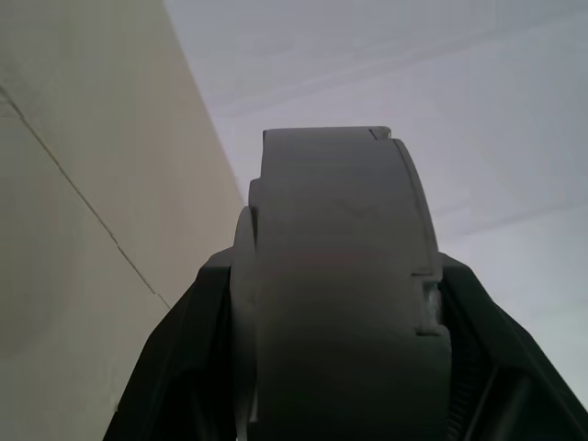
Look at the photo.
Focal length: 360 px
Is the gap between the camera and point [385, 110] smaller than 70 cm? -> yes
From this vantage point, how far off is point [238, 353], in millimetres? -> Maybe 66 mm.
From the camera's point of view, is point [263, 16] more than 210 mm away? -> yes
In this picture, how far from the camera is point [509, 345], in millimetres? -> It's roughly 61 mm from the lens.
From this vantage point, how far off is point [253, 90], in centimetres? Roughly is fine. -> The depth is 47 cm.
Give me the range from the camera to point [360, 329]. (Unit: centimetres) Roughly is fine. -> Close to 6 cm.
